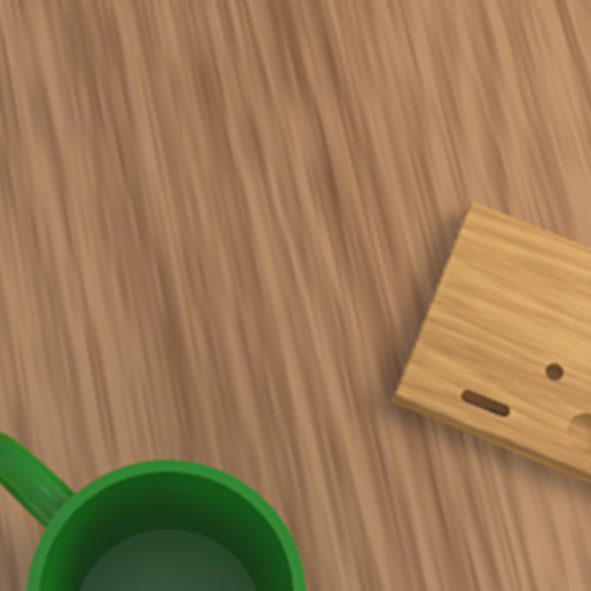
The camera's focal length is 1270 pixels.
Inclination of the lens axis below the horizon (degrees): 69°
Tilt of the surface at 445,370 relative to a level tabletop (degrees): 0°
